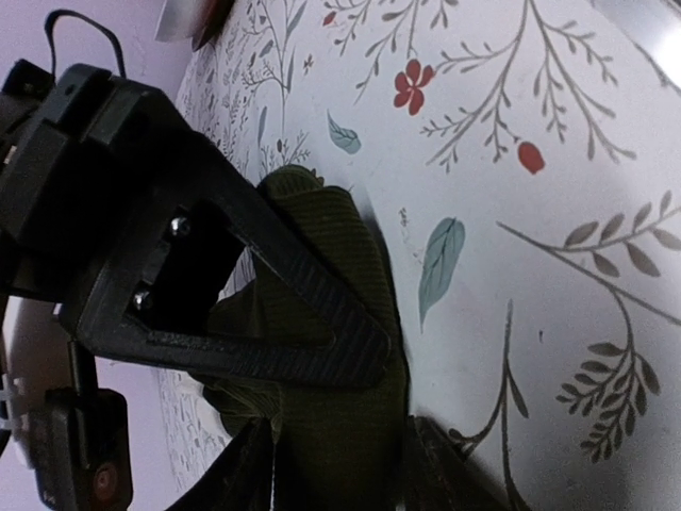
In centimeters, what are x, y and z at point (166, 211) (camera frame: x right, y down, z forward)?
(-4.3, -1.0, 8.4)

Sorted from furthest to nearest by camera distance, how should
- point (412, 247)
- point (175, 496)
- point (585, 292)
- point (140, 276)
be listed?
point (175, 496), point (412, 247), point (140, 276), point (585, 292)

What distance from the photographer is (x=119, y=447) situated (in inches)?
4.12

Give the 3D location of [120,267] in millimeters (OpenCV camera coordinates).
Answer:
(-54, 4, 80)

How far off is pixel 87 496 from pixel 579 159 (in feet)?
0.557

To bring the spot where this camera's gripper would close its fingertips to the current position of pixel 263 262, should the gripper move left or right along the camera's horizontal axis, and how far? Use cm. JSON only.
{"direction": "left", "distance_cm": 2.1}

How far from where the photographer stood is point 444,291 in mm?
93

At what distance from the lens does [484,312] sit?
3.22 inches

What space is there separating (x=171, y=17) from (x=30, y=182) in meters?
0.360

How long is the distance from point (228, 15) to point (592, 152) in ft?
1.331

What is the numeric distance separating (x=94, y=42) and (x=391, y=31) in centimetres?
66.5

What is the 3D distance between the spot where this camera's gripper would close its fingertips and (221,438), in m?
0.206

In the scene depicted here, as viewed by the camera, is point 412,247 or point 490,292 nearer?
point 490,292

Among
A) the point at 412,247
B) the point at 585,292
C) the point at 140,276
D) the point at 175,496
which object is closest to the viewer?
the point at 585,292

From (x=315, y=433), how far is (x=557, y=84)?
0.107 metres

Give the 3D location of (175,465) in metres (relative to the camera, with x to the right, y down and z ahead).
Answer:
(-0.263, 0.349, 0.476)

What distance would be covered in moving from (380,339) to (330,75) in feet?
0.373

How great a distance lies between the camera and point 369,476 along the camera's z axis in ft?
0.292

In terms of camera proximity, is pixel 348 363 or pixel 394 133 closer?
pixel 348 363

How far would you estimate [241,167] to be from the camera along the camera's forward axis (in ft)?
0.764

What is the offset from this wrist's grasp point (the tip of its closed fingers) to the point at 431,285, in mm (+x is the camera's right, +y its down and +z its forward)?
(25, -42, 3)

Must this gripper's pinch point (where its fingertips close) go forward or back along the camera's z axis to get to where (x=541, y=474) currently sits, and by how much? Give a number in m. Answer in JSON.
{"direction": "back", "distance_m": 0.031}

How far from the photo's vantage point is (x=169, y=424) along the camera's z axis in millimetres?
485

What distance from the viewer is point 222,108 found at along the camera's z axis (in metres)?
0.292

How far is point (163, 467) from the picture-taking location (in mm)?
504

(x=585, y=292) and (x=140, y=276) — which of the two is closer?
(x=585, y=292)

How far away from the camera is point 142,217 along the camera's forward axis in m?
0.083
